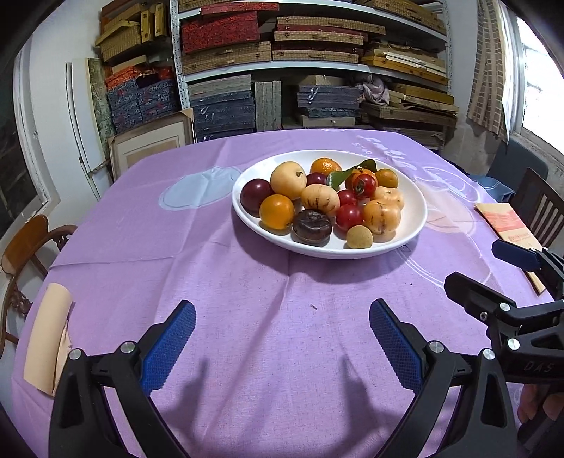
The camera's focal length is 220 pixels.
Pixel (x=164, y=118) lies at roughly 41 inches from the camera.
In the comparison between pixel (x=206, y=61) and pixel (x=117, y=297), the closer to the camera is pixel (x=117, y=297).
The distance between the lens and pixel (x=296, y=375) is 5 inches.
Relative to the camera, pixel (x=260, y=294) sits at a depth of 8 inches.
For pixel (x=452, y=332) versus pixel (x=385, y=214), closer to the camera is pixel (x=452, y=332).
